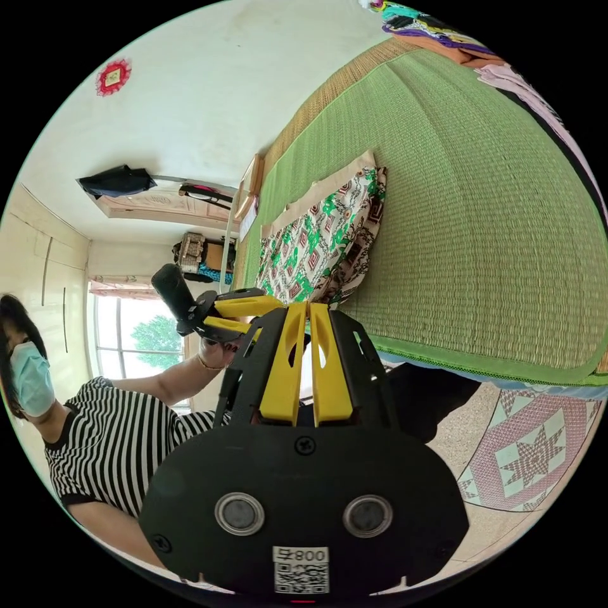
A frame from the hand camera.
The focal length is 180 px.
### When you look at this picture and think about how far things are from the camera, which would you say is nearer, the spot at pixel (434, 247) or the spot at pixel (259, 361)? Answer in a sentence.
Of the spot at pixel (434, 247) and the spot at pixel (259, 361), the one in front from the camera's view is the spot at pixel (259, 361).

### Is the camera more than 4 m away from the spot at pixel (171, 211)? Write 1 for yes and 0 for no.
0

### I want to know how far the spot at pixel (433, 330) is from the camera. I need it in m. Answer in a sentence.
The range from the camera to the spot at pixel (433, 330) is 0.177 m.

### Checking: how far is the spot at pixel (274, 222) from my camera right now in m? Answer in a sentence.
The image puts the spot at pixel (274, 222) at a depth of 0.619 m.

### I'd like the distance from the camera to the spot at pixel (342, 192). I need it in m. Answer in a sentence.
Measured from the camera, the spot at pixel (342, 192) is 0.310 m away.

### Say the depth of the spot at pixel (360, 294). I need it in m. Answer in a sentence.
The camera depth at the spot at pixel (360, 294) is 0.277 m.

